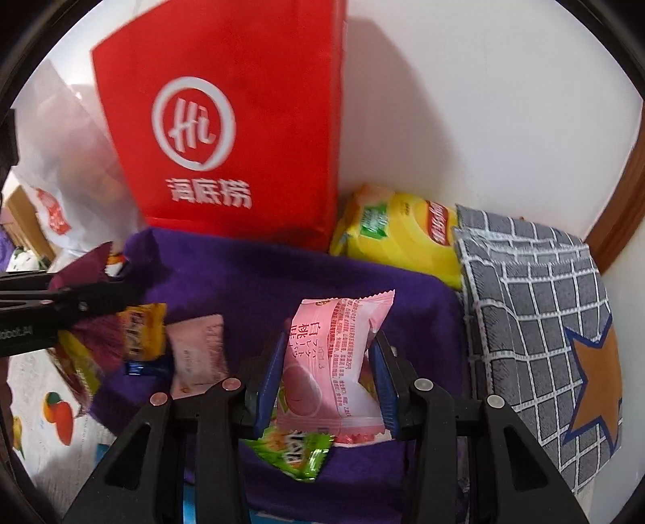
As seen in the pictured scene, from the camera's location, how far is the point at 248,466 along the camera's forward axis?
13.2 cm

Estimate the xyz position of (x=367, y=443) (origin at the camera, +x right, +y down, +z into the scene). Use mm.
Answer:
(28, 117, 142)

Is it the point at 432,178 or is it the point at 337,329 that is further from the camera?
the point at 432,178

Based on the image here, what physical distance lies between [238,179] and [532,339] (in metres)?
0.306

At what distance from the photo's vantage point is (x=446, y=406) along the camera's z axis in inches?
2.45

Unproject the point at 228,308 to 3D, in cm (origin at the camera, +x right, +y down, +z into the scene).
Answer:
(-9.2, 3.2, 21.7)

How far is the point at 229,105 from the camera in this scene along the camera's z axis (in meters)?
0.131

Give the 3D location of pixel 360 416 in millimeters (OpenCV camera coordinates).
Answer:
(13, 55, 84)

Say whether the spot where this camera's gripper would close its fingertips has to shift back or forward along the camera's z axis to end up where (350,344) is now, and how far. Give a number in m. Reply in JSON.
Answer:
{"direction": "back", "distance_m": 0.034}

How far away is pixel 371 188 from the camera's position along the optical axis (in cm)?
27.2

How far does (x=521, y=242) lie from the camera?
0.216 meters

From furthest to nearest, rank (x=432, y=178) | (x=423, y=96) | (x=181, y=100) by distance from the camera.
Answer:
1. (x=432, y=178)
2. (x=423, y=96)
3. (x=181, y=100)

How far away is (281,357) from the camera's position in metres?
0.100

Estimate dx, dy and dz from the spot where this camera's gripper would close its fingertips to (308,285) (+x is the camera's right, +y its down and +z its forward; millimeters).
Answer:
(-19, -26, 101)

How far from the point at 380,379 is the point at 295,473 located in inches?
4.25

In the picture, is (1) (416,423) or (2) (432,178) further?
(2) (432,178)

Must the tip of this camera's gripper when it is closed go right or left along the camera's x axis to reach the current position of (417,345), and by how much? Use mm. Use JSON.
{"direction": "right", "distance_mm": 72}

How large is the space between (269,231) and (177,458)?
193mm

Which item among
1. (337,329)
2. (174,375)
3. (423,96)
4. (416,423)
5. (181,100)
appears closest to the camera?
(416,423)

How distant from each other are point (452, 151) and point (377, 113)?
9.6 cm

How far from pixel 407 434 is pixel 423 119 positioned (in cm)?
27.4

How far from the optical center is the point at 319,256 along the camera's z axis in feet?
0.729

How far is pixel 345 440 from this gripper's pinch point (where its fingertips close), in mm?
79

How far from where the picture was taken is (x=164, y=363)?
160 mm

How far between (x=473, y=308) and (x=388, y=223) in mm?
115

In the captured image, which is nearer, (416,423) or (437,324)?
(416,423)

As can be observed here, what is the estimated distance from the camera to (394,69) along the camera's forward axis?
17.8cm
